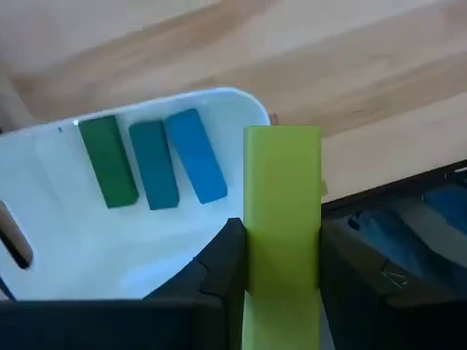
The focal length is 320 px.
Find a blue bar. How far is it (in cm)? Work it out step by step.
Location: (198, 154)
Opposite edges: (178, 112), (213, 200)
Span in pixels = sqrt((213 - 178)**2 + (200 - 112)**2) = 95 px
Physical span ~ 7.6 cm
Distance = focal length * physical span / span in pixels = 320 * 7.6 / 95 = 25.6 cm
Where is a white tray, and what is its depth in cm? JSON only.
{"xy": [47, 254], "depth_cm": 25.8}
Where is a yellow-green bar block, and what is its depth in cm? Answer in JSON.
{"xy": [279, 194], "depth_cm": 9.8}
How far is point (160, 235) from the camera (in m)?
0.273
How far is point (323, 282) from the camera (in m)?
0.092
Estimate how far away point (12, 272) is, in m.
0.238
